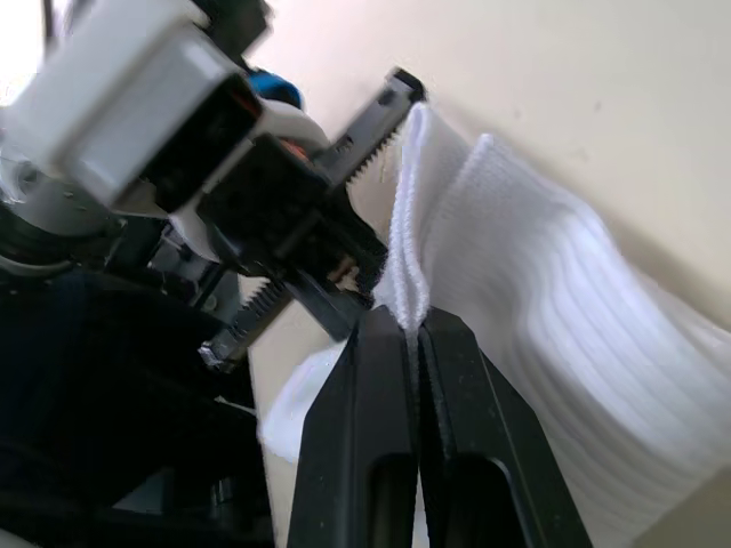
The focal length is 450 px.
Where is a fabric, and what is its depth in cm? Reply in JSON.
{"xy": [620, 370], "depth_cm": 8.6}
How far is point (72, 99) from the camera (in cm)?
8.4
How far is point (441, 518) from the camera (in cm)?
6.3
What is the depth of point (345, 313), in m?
0.135
